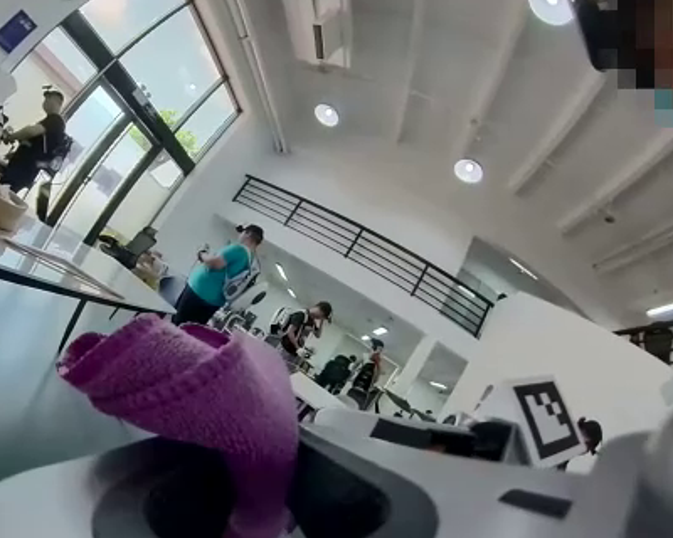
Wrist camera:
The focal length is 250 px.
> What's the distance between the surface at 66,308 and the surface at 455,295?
21.3 feet
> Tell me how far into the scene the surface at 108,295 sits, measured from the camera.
2.0 feet
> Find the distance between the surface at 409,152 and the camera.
20.9 feet
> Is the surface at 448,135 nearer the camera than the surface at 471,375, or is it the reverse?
The surface at 471,375
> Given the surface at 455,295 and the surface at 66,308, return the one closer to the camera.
The surface at 66,308
